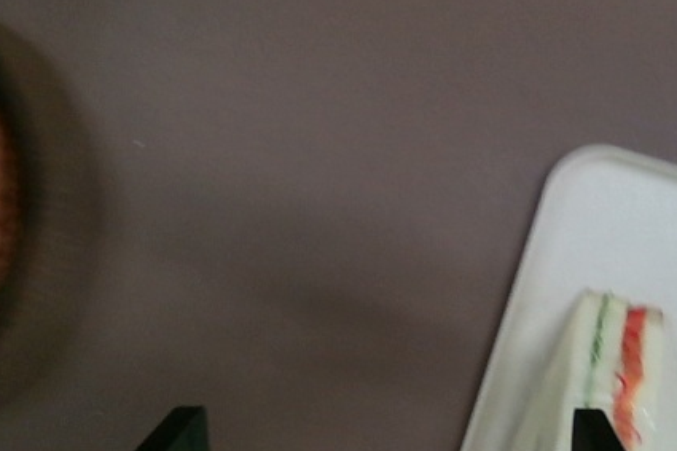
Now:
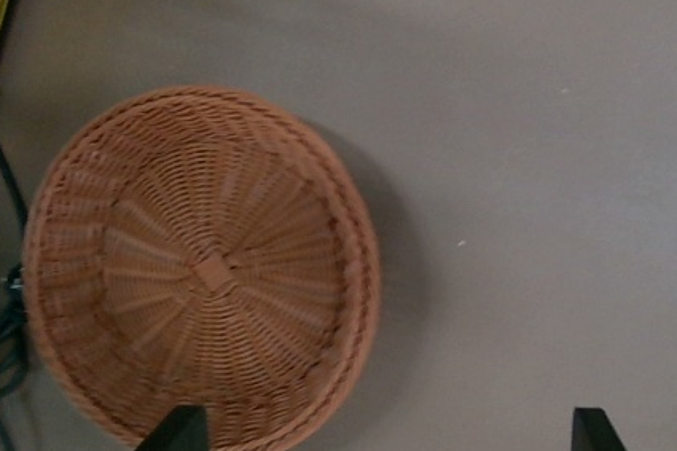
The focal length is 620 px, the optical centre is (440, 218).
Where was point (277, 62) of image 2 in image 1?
out of view
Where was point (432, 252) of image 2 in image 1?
[106, 156]
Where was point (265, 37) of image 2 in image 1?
out of view
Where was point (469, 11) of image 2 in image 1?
out of view
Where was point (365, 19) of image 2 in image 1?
out of view
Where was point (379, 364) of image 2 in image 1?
[50, 296]
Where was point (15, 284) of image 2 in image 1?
out of view
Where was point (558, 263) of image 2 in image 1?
[249, 161]
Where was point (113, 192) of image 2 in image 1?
out of view
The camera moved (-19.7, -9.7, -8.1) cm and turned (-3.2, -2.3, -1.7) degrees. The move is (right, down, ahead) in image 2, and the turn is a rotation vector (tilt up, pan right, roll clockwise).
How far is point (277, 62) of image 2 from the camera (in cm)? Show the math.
In image 1: out of view, so can't triangulate
Depth by eye ≈ 50.5 cm
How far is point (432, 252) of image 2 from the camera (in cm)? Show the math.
In image 1: (106, 156)
Lens distortion: small
Corrected for the turn = (106, 156) rotated by (3.2, 2.3, 1.7) degrees = (138, 113)
Parallax in x = 138 − 432 = -294 px
Pixels from centre = 138 − 440 = -302 px
Depth = (focal length × move right − pixels from centre × move ahead) / parallax = (620 × (-19.7) − (-302) × (-8.1)) / (-294) = (-12214 − 2446.2) / (-294) = -14660.2 / (-294) = 49.9 cm
